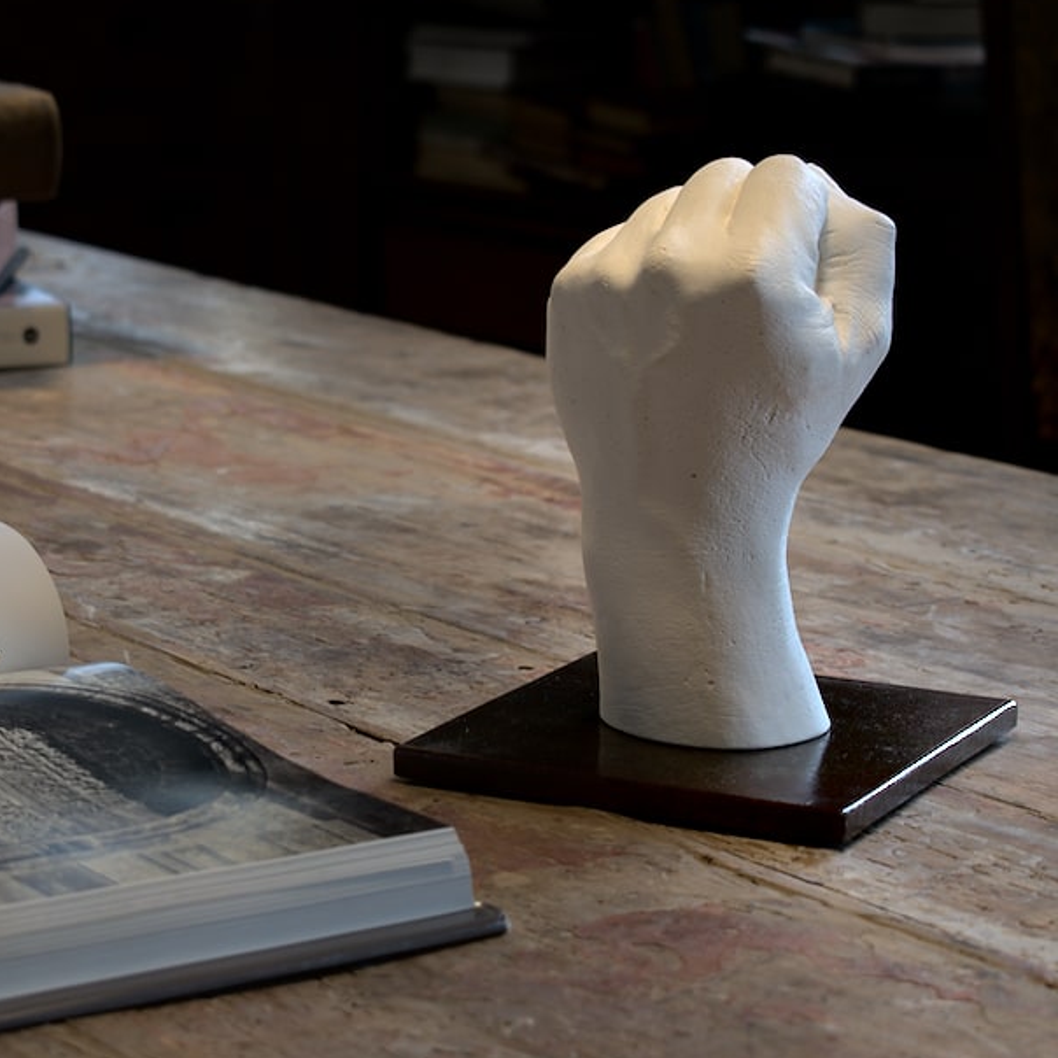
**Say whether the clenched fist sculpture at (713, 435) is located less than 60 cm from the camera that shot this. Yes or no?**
No.

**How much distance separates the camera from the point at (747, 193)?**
111.9 cm.

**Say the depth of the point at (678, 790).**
113.3 cm.

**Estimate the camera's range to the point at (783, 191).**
111.5 cm.

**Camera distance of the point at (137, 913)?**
100.5 cm.

